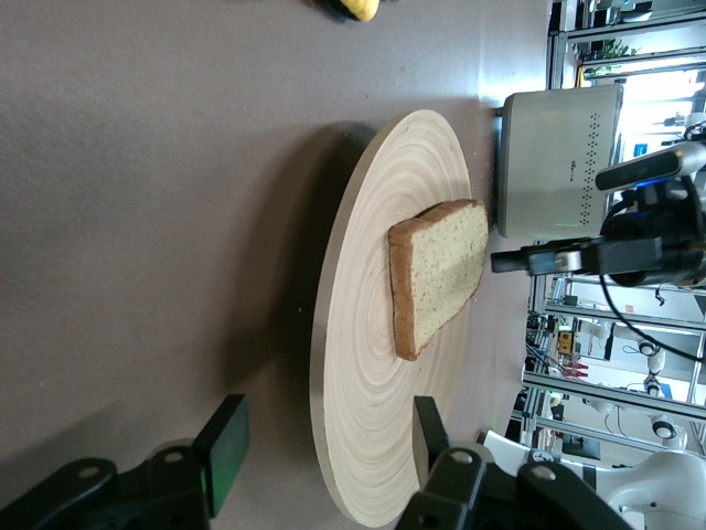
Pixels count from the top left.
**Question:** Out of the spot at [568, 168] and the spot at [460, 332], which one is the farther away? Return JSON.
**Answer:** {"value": "spot at [568, 168]"}

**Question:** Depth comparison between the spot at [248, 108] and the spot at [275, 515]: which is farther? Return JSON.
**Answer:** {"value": "spot at [275, 515]"}

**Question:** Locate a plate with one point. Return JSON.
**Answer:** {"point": [364, 364]}

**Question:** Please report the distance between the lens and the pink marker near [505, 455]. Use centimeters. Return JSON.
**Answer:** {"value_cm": null}

